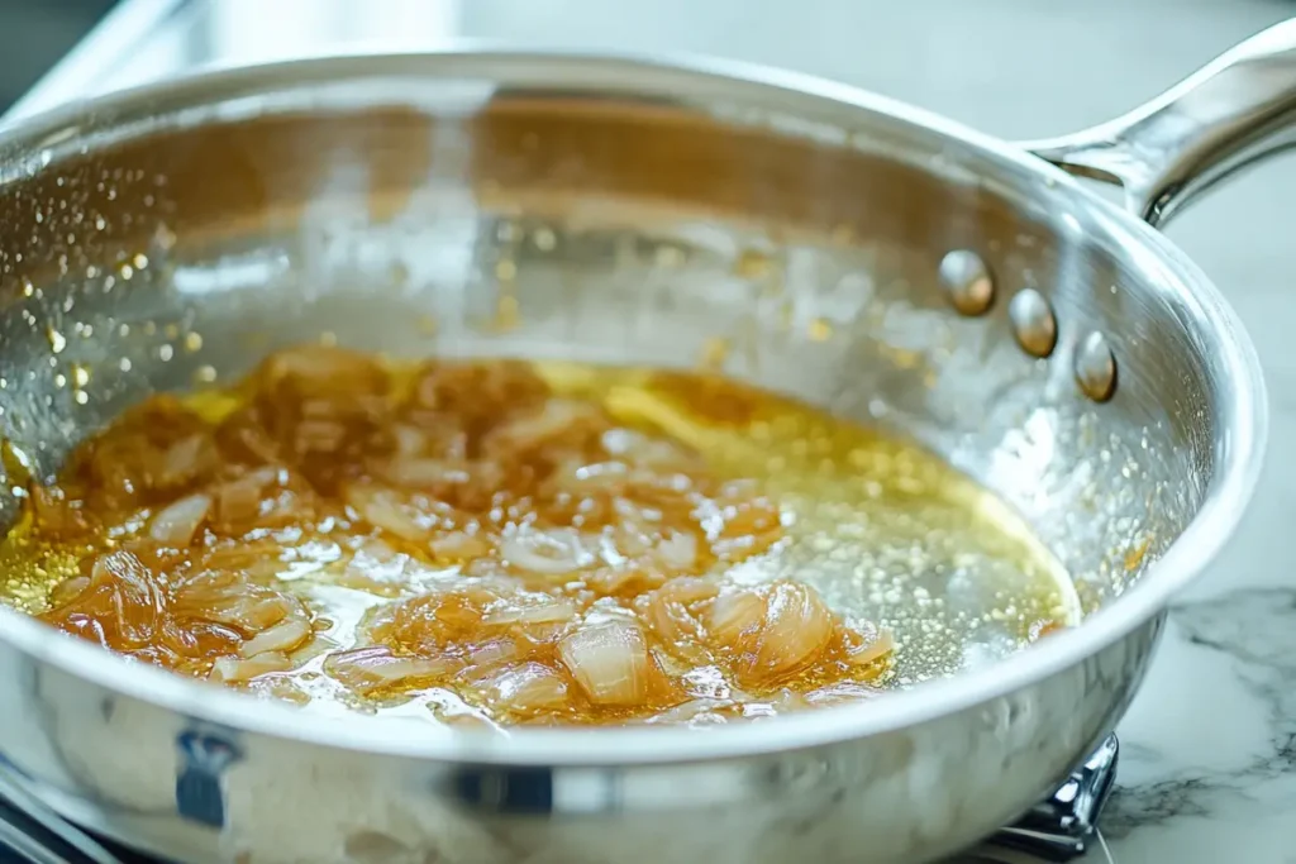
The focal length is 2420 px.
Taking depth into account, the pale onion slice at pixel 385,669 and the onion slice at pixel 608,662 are 5.2 cm apart.
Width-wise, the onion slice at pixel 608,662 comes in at 1.8 cm.
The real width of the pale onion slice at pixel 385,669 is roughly 1.0 cm.
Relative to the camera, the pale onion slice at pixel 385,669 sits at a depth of 54.6 cm.
